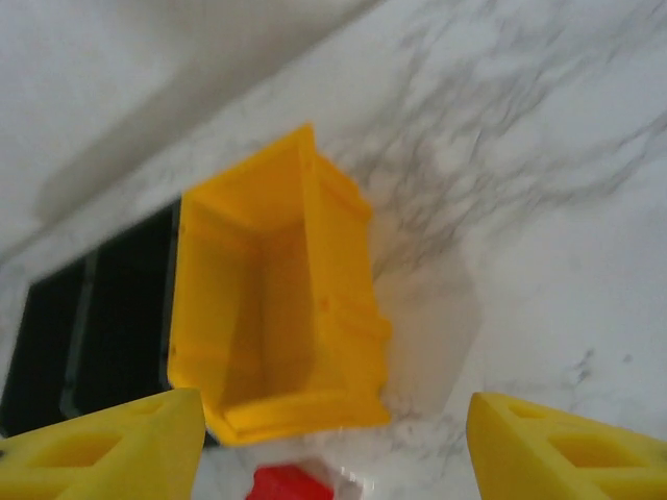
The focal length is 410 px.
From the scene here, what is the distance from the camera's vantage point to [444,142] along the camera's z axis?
291mm

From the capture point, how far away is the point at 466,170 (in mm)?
275

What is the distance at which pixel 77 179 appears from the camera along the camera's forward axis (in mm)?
580

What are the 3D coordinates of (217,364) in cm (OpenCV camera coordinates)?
(-7.8, 7.4, 27.5)

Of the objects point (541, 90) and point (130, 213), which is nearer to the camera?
point (541, 90)

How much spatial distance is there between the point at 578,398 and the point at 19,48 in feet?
1.79

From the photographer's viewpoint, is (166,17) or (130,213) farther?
(130,213)

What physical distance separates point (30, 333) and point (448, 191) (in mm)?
408

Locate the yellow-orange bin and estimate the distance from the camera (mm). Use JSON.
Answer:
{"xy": [271, 302], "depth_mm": 326}

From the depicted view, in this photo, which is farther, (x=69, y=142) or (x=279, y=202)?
(x=69, y=142)

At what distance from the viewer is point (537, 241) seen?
23.4 centimetres

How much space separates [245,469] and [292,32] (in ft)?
1.33

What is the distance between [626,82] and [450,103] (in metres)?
0.11

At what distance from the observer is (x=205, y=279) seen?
289 millimetres

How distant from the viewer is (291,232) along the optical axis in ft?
1.12

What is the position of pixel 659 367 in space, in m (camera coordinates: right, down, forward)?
(0.149, 0.052, 0.186)

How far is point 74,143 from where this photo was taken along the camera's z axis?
0.52m

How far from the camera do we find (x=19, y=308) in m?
0.62
